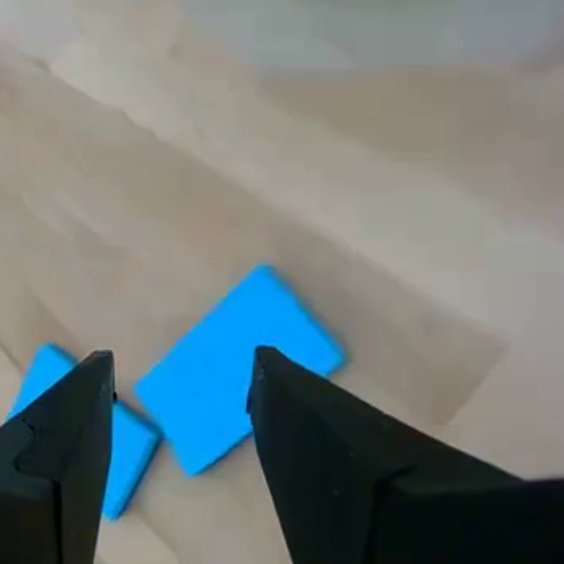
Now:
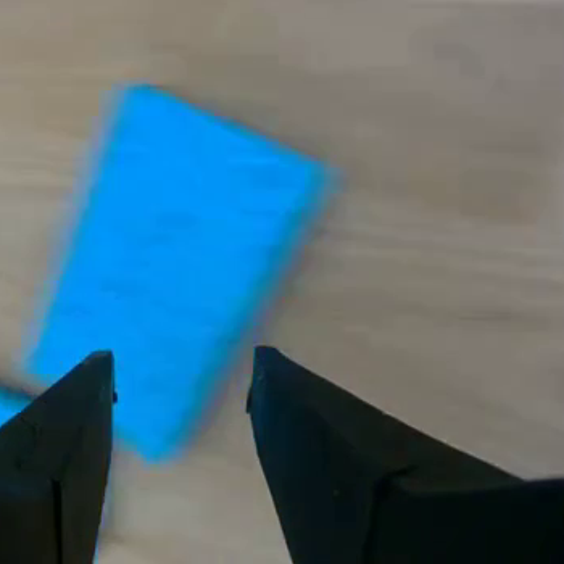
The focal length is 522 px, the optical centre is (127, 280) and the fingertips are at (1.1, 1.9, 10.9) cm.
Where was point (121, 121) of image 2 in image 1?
[245, 280]
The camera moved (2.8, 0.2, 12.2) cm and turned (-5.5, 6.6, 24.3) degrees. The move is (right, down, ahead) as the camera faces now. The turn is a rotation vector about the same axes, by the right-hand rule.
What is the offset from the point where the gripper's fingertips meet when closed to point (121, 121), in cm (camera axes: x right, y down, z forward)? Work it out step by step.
Match in image 1: (245, 280)
Lens distortion: small
Corrected for the turn = (245, 280) rotated by (5.5, -6.6, -24.3) degrees = (165, 196)
Parallax in y = 196 − 121 = 75 px
Pixels from centre = 196 − 280 = -84 px
Depth = (focal length × move down − pixels from centre × move ahead) ÷ parallax = (522 × 0.2 − (-84) × 12.2) ÷ 75 = (104.4 − (-1024.8)) ÷ 75 = 1129.2 ÷ 75 = 15.1 cm
Right of the camera = (x − centre x) × depth ÷ focal length = (121 − 127) × 15.1 ÷ 522 = -0.2 cm
Down from the camera = (y − centre y) × depth ÷ focal length = (121 − 280) × 15.1 ÷ 522 = -4.6 cm
From the fingertips = (right, down, depth) − fingertips = (-0.2, -4.6, 15.1) − (1.1, 1.9, 10.9) = (-1.3, -6.5, 4.2) cm
Would closing now pinch that exact spot? no
